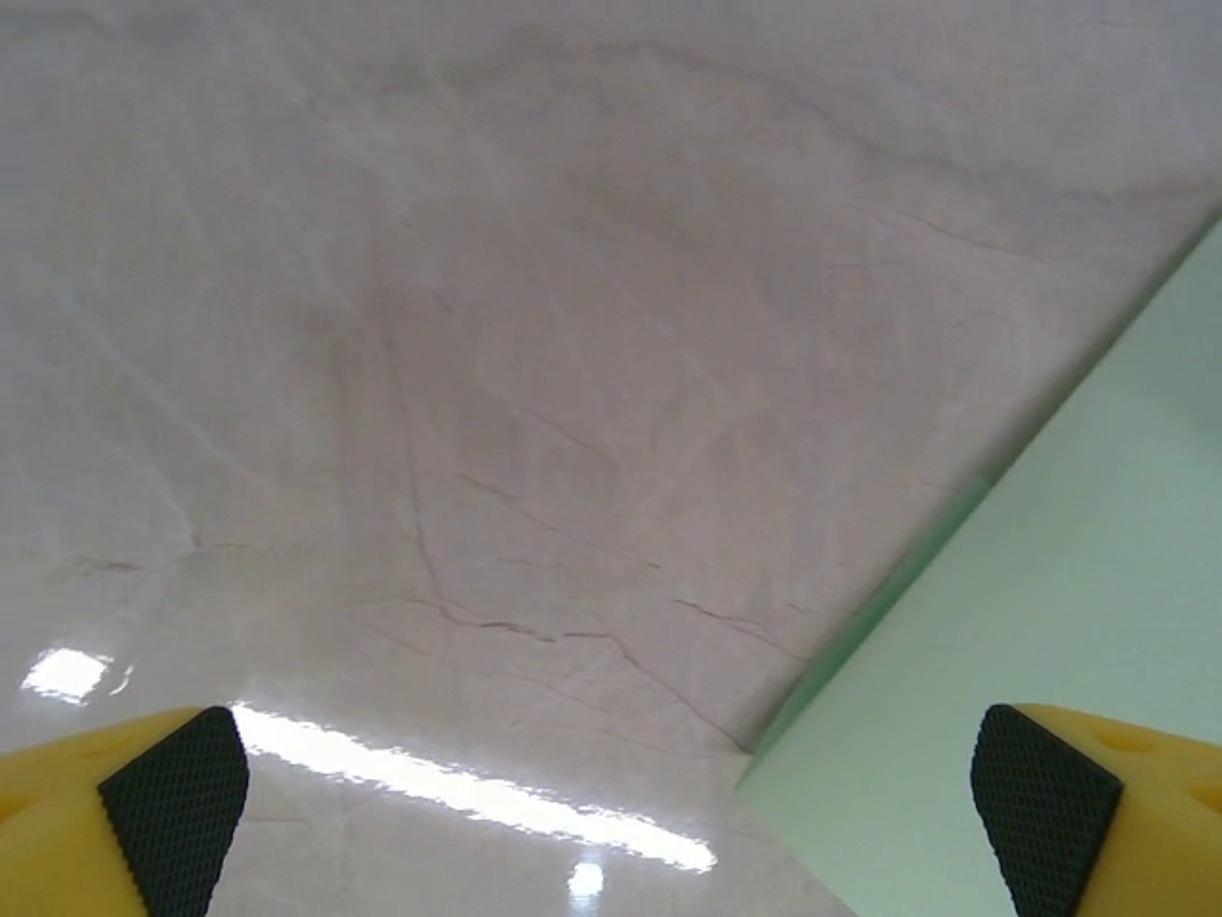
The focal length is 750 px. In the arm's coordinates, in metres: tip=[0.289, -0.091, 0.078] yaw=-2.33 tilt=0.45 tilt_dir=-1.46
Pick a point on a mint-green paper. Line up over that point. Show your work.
Mint-green paper: at (1075, 593)
Where the gripper would land: (511, 600)
Error right in the image ≈ 0.148 m
Error up in the image ≈ -0.012 m
Image right, in the arm's axes = (cos(yaw), sin(yaw)) = (cos(-2.33), sin(-2.33)) = (-0.688, -0.725)
Image up, in the arm's axes = (-sin(yaw), cos(yaw)) = (0.725, -0.688)
Move = error right * image right + error up * image up = 0.148 * (-0.688, -0.725) + (-0.012) * (0.725, -0.688) = (-0.111, -0.099) m
New position = tip + move = (0.289, -0.091) + (-0.111, -0.099) = (0.178, -0.190) m
Length of the move = sqrt((-0.111)^2 + (-0.099)^2) = 0.149 m
Lined up before moving (within 0.02 m)? 0.149 >= 0.02, so no
